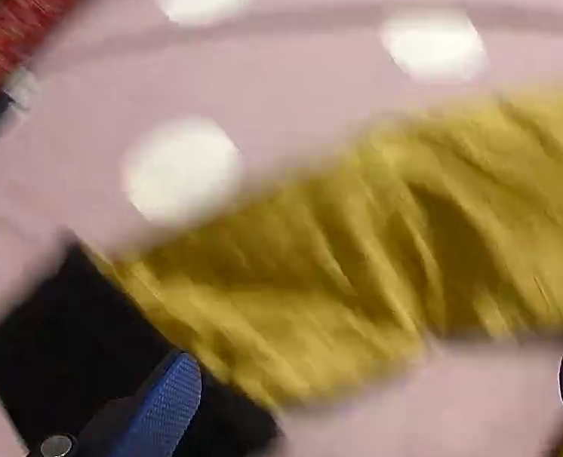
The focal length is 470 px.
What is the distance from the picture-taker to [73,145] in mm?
357

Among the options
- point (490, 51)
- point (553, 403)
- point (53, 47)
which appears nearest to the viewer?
point (553, 403)

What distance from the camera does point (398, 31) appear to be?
1.160ft

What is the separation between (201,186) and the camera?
322mm

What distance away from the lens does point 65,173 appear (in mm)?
347

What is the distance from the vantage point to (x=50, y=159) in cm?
35.6

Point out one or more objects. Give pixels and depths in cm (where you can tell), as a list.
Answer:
- black cuff (81,351)
- sleeve (496,230): 22.8 cm

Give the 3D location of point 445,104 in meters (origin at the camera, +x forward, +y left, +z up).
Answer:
(0.320, -0.119, 0.093)

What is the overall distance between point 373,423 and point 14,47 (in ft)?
1.510

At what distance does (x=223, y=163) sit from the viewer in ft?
1.070

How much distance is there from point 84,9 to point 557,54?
0.472 m

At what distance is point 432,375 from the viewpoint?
253 millimetres

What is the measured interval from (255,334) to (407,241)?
96 millimetres

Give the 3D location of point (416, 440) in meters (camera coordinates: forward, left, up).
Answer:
(0.241, -0.073, -0.124)

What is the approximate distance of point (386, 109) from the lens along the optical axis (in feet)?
1.065

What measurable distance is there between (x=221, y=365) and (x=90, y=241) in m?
0.143

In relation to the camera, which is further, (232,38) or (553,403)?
(232,38)

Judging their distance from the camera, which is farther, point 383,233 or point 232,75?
point 232,75
